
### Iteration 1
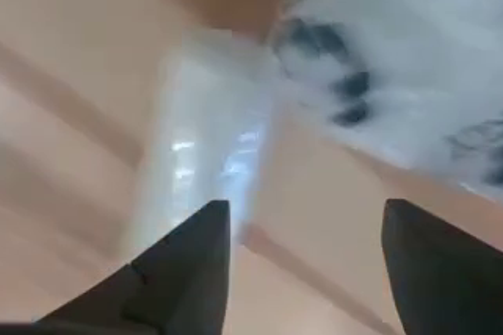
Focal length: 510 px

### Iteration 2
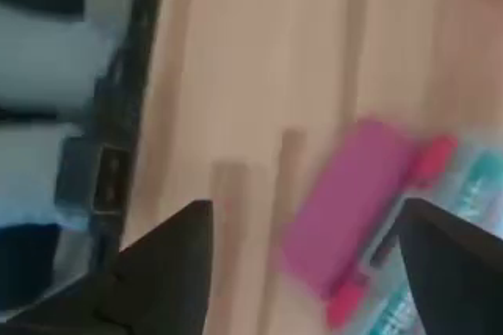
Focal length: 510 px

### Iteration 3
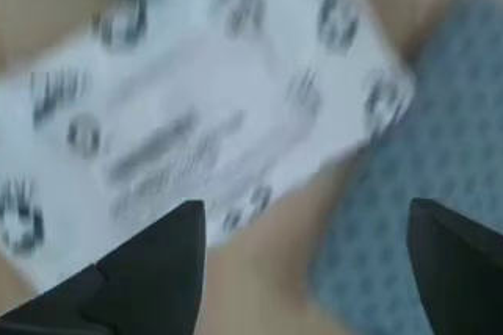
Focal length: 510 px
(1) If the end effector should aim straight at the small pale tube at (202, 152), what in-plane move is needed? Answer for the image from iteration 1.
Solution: Left: 2.5 centimeters and up: 0.3 centimeters.
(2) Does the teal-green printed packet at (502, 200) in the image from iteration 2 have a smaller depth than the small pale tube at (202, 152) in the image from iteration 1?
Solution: No.
